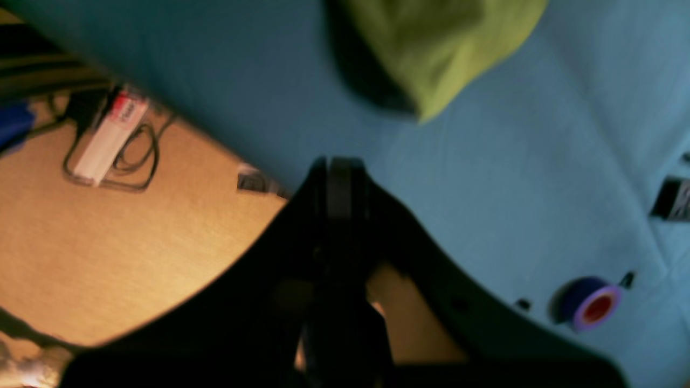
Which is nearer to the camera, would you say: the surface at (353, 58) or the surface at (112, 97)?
surface at (353, 58)
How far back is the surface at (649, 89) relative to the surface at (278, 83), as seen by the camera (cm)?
5.8
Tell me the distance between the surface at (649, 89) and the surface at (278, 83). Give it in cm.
26.2
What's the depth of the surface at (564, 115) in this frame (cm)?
20.1
